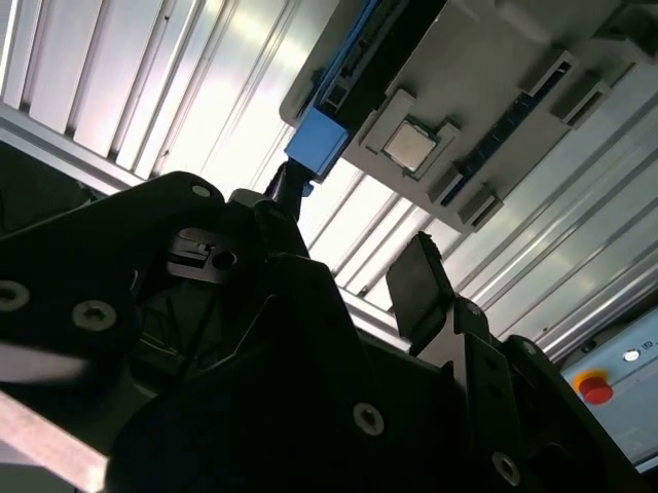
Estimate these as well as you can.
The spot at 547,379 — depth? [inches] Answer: 4.1 in
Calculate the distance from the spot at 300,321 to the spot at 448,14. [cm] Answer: 29.9 cm
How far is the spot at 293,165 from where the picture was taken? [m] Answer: 0.203 m
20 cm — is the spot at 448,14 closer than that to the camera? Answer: nope
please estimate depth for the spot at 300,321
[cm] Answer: 7.7 cm
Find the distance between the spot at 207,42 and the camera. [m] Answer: 0.321 m
